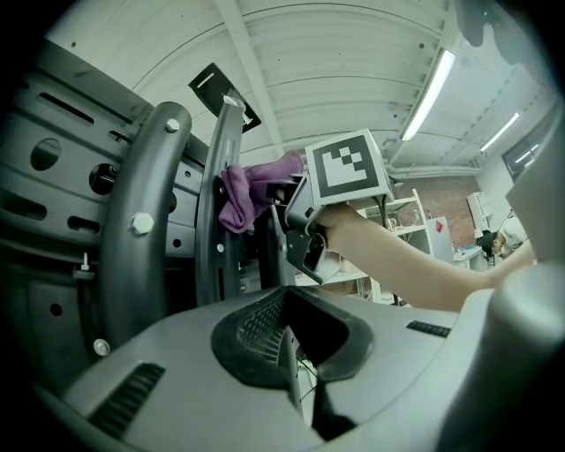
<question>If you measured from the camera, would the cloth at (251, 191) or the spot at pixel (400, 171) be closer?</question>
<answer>The cloth at (251, 191) sits closer.</answer>
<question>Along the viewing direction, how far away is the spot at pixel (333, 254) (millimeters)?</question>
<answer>That's 182 mm.</answer>
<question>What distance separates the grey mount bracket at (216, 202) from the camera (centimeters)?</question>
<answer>19 cm from the camera.</answer>
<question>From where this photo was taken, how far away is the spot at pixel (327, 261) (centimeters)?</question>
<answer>I'd say 17 cm.</answer>
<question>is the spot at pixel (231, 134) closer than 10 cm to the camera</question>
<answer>no</answer>
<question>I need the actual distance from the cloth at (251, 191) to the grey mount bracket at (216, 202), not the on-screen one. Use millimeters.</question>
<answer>About 58 mm apart.</answer>
